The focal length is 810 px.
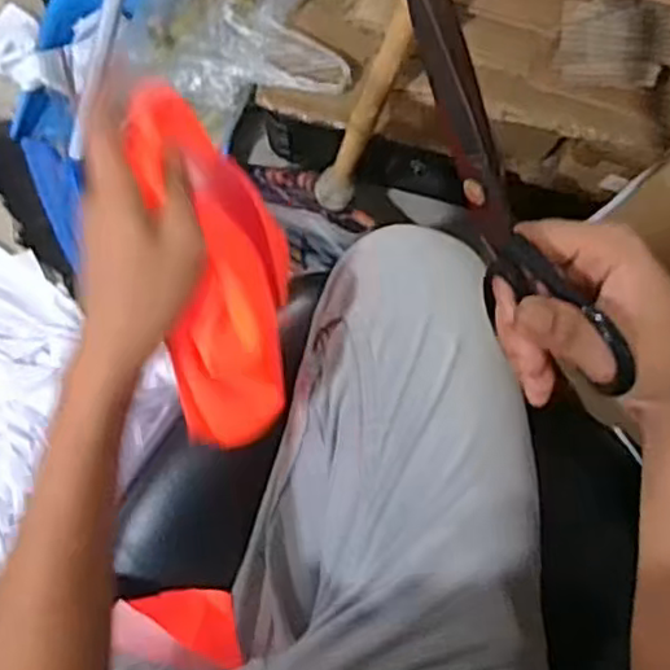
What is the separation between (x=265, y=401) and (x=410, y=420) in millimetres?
106

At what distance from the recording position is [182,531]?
0.677 meters

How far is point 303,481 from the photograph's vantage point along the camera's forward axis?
593 millimetres

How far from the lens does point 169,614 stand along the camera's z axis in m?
0.654

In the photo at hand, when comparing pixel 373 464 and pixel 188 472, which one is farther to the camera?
pixel 188 472

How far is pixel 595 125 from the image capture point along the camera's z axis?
759 mm

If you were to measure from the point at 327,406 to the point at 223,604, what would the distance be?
0.225m

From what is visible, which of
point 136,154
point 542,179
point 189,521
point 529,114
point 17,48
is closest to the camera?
point 136,154

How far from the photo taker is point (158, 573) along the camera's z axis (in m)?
0.670

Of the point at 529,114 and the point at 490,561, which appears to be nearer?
the point at 490,561

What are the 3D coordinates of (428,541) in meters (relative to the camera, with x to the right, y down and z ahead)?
(0.063, 0.138, 0.537)

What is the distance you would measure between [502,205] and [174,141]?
0.200m

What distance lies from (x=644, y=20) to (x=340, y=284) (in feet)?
1.145

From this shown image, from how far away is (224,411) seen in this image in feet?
1.572

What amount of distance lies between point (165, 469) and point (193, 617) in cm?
12.4

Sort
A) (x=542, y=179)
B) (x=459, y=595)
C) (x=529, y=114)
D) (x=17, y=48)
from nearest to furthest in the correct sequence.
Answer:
1. (x=459, y=595)
2. (x=529, y=114)
3. (x=542, y=179)
4. (x=17, y=48)

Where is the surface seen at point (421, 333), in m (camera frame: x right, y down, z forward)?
(0.056, 0.000, 0.532)

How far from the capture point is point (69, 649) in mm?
398

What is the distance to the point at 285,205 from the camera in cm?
107.7

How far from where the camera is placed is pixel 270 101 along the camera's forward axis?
3.160ft

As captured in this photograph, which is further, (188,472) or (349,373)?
(188,472)

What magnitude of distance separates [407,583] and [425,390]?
0.435 ft

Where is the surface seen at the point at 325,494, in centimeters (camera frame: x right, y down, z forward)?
(-0.7, 11.5, 57.9)
